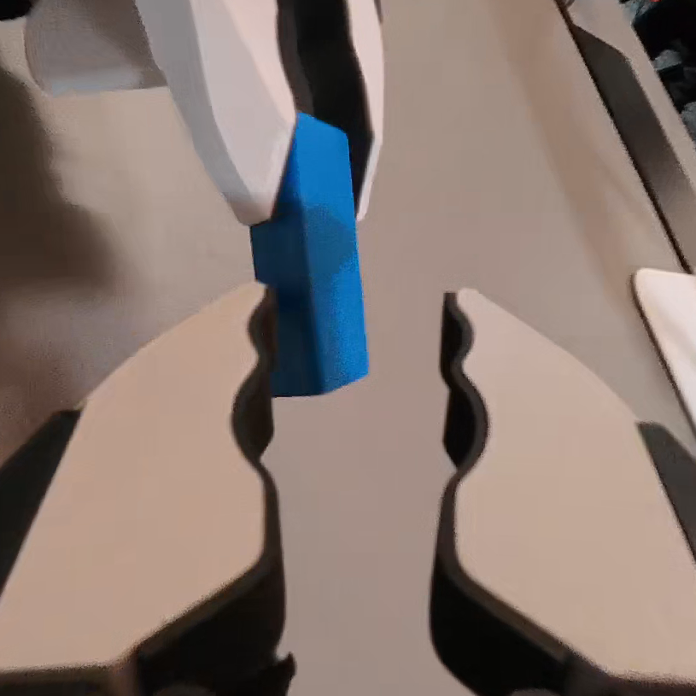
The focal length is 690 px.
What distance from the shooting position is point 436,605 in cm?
7.8

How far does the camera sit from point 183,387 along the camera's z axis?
0.100 metres

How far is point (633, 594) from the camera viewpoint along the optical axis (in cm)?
7.1

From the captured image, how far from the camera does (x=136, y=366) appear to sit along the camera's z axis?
10.4cm

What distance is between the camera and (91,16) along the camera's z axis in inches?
5.70

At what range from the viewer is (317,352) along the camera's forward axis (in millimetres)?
147

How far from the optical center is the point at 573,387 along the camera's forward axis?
101 millimetres

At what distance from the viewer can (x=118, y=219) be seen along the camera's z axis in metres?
0.230

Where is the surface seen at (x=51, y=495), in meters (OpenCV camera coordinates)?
(-0.035, 0.017, 0.082)

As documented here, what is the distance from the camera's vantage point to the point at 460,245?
0.351 meters
